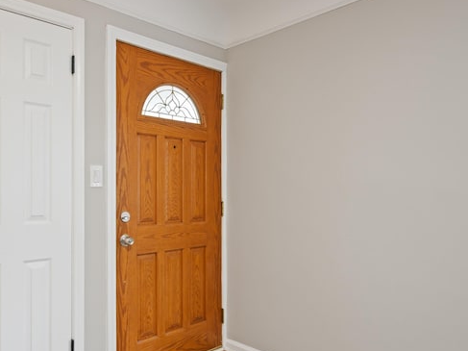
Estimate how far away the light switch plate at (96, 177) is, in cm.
218.6
